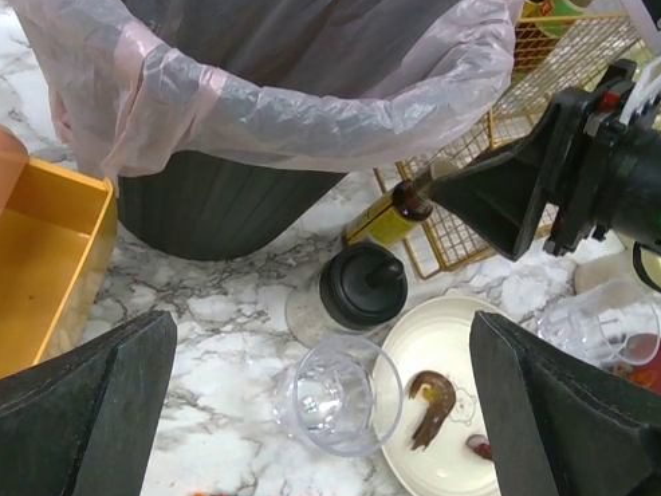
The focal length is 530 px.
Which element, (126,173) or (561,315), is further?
(561,315)

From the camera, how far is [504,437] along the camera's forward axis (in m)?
0.116

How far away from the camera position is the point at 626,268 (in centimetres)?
58.3

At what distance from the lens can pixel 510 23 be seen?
0.886 feet

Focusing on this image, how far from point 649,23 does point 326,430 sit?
35.4cm

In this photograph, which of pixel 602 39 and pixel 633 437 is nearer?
pixel 633 437

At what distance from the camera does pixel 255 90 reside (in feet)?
0.650

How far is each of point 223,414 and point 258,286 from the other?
0.112m

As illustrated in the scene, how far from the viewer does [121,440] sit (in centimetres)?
11.3

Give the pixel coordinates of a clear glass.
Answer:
(343, 396)

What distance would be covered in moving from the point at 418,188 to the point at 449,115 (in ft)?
0.550

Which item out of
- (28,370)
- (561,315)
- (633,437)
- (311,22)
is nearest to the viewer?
(633,437)

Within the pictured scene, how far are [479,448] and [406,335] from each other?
12.1 cm

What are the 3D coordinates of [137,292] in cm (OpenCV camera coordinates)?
(-15.5, 3.6, 42.5)

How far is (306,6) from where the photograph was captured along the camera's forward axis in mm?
404

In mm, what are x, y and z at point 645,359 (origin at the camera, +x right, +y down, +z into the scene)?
(301, 107, 487)

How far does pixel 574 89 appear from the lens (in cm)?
26.5

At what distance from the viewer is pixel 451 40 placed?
0.873 ft
